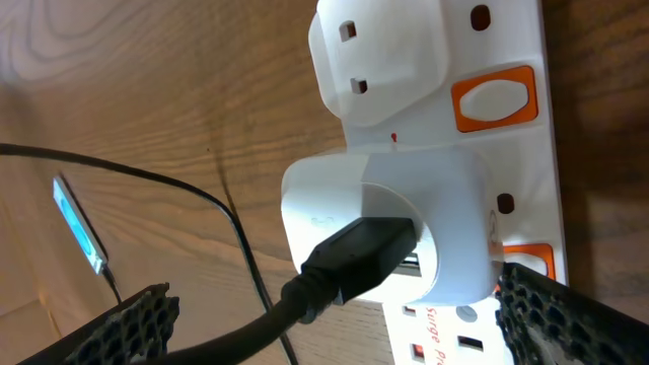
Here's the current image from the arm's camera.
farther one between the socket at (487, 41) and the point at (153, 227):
point at (153, 227)
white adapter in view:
yes
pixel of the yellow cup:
not in this picture
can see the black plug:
yes
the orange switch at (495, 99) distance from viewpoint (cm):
9.5
